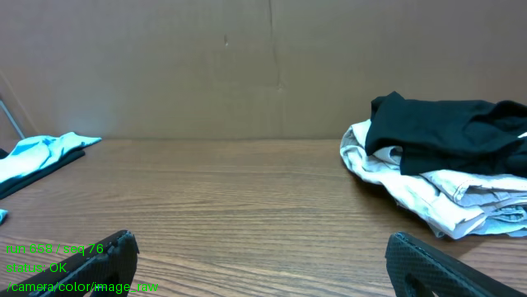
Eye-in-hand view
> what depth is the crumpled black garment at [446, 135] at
34 cm
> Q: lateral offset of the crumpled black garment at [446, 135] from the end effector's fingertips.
Right 24 cm
